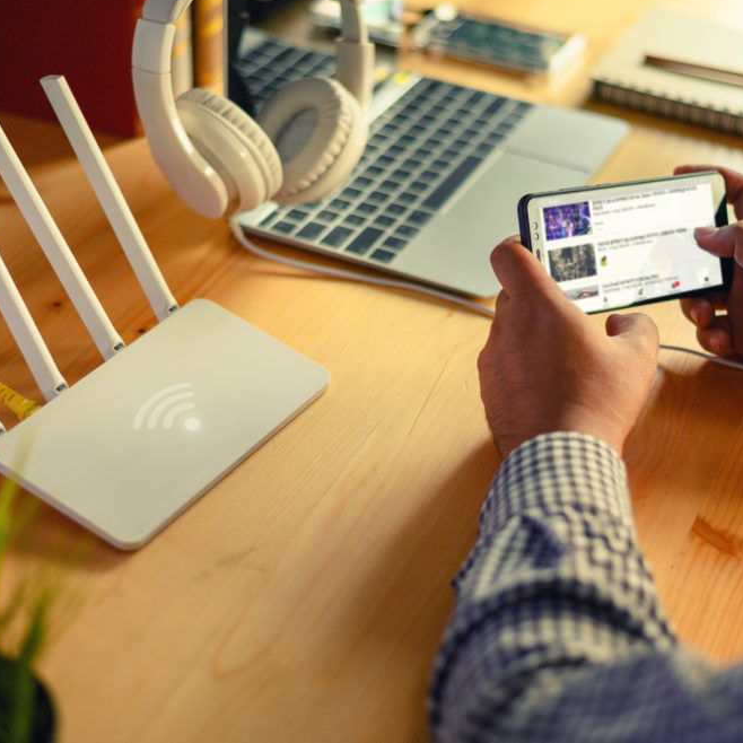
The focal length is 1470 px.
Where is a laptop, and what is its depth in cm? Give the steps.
Position in the image: (429, 171)
Endpoints: (238, 216), (589, 177)
Apparent span = √((589 - 238)² + (216 - 177)²) = 353 px
True span ≈ 25.5 cm
Depth = focal length · true span / apparent span = 1470 · 25.5 / 353 = 106.2 cm
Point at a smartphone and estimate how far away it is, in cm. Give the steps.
Position in the image: (627, 239)
Endpoints: (523, 242), (726, 223)
Apparent span = √((726 - 523)² + (242 - 223)²) = 204 px
True span ≈ 12.8 cm
Depth = focal length · true span / apparent span = 1470 · 12.8 / 204 = 92.2 cm
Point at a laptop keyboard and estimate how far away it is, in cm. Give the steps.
Position in the image: (389, 157)
Endpoints: (245, 221), (530, 108)
Apparent span = √((530 - 245)² + (221 - 108)²) = 307 px
True span ≈ 22.4 cm
Depth = focal length · true span / apparent span = 1470 · 22.4 / 307 = 107.3 cm
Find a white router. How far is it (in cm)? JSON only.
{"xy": [138, 385], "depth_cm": 85.9}
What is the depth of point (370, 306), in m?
0.95
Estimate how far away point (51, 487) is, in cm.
80.2
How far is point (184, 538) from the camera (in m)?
0.80
